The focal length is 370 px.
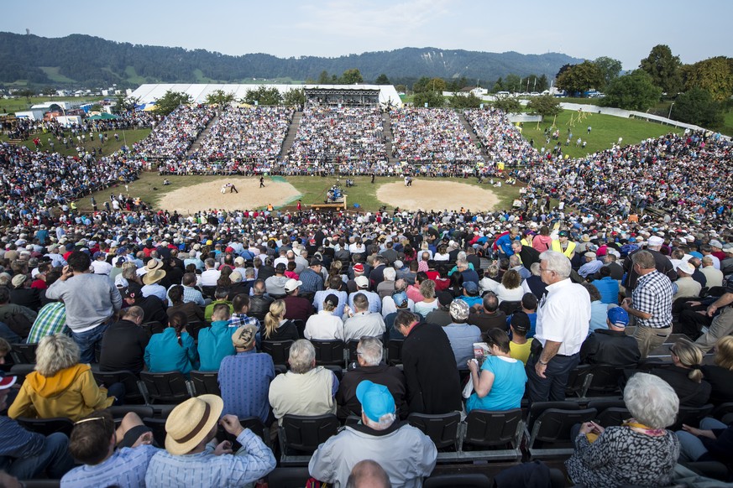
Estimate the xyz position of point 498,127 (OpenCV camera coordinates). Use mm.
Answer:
(15882, -14011, 44375)

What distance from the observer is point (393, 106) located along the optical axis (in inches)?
2068

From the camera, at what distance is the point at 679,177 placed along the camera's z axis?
2873 cm

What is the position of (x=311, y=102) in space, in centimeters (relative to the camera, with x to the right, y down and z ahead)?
(-791, -2051, 5341)

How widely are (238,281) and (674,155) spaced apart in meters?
41.9

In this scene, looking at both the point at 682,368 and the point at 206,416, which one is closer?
the point at 206,416

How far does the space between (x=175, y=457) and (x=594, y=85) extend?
88.6 metres

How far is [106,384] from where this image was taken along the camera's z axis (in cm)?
472

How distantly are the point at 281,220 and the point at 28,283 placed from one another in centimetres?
1548

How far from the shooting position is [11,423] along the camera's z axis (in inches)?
118

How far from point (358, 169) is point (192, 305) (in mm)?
30890

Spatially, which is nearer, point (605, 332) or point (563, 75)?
point (605, 332)

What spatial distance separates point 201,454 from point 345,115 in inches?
1946

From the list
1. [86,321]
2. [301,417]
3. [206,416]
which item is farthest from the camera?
[86,321]

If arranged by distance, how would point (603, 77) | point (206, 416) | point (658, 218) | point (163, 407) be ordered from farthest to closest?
point (603, 77), point (658, 218), point (163, 407), point (206, 416)

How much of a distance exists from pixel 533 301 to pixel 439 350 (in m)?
2.29

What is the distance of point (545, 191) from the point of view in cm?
2950

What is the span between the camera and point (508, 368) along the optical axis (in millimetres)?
3844

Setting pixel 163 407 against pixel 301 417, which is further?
pixel 163 407

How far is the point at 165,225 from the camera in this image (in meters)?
21.5

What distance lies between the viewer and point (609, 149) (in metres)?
40.8

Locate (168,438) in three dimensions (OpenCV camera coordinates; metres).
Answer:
(-1.40, 1.37, 2.60)

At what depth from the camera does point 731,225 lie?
18219 mm
